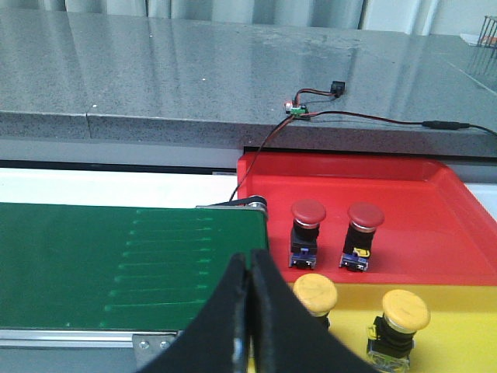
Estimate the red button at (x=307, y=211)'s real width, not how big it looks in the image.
0.04 metres.

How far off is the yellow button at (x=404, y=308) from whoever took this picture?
0.32 metres.

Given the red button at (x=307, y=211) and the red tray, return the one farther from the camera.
The red tray.

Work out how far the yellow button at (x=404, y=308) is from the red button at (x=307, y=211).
0.13 metres.

